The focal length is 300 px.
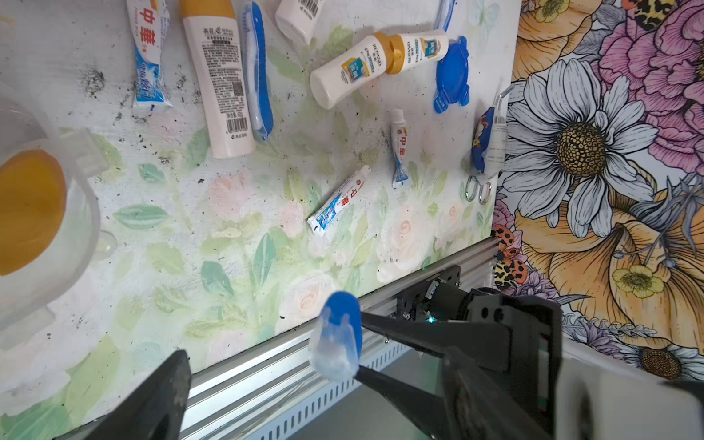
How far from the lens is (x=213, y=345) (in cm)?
28.7

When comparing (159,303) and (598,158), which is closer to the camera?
(159,303)

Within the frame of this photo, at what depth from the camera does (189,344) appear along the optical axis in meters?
0.27

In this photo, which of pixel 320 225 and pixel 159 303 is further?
pixel 320 225

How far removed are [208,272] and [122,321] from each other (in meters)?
0.07

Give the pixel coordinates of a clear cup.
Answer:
(336,351)

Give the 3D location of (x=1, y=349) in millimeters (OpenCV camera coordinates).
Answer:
(-230, 80, 177)

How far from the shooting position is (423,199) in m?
0.51

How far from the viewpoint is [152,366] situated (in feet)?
0.82

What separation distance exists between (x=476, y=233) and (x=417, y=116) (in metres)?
0.34

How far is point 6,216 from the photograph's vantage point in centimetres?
9.0

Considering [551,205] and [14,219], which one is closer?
[14,219]

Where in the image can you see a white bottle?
(216, 75)

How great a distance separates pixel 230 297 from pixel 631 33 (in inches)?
31.46

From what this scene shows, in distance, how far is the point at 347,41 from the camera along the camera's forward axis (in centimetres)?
33.0

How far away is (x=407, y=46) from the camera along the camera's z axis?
14.63 inches

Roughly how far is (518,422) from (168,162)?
0.832ft

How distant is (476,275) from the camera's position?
73.5cm

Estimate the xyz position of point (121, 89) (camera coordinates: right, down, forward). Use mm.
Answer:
(-166, -88, 192)
